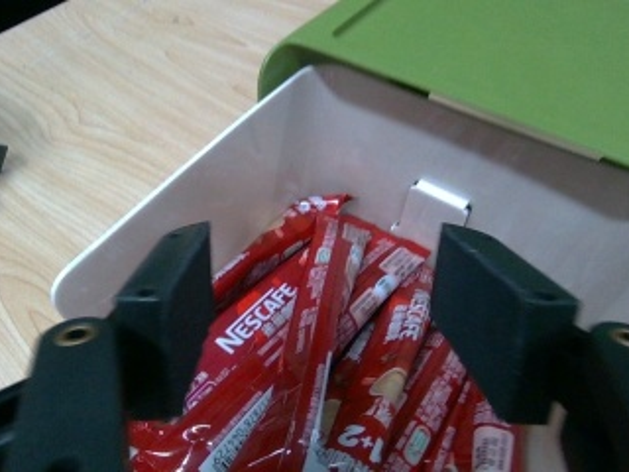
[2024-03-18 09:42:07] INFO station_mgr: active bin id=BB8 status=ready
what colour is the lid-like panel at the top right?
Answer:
it's green.
If I'm looking through this camera, how far away is the white box wall at pixel 189,205?
Answer:
14.7 cm.
In this picture, how far from the camera is the sachets at pixel 327,286?
Answer:
That's 14.8 cm.
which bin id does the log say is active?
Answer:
the active bin id is BB8.
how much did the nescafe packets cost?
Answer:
can't tell from the photo
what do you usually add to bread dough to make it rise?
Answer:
yeast
Can you tell how far the point at 211,83 is from the camera?
Answer:
Its depth is about 36.0 cm.
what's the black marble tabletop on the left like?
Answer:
it's not black marble, it's light wood grain
What's the 3D distance the white box wall at pixel 189,205 to the sachets at pixel 327,286?
Answer:
Best guess: 5.5 cm.
